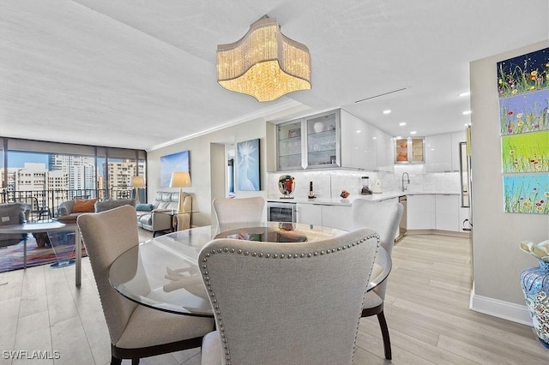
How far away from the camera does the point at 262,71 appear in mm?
1619

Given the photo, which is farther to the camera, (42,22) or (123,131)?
(123,131)

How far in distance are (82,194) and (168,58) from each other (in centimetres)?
741

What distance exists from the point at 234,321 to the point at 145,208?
267 inches

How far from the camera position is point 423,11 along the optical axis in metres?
1.46

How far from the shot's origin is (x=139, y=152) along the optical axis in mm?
7945

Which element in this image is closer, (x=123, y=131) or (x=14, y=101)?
(x=14, y=101)

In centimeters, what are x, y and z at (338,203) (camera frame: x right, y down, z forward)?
(85, 28, 303)

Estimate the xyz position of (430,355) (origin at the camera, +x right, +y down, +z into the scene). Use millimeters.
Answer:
(1022, 1134, 1485)

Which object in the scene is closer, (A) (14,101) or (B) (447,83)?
(B) (447,83)

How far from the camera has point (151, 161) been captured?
782 centimetres

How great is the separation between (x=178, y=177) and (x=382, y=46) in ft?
14.3

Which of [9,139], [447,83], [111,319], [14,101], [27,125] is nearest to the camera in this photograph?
[111,319]

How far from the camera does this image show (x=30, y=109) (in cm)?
374

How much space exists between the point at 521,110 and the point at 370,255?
7.35 feet

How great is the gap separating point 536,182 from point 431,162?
12.0ft

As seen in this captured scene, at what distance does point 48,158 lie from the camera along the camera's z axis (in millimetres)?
6633

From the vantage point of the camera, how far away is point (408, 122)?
407cm

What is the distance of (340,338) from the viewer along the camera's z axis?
65cm

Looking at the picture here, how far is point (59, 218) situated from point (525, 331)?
6.02 meters

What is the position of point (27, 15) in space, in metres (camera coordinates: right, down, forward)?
(-1.77, -1.20, 1.63)

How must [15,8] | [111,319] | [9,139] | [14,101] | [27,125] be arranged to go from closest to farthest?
[111,319]
[15,8]
[14,101]
[27,125]
[9,139]

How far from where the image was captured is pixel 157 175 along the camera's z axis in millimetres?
7488
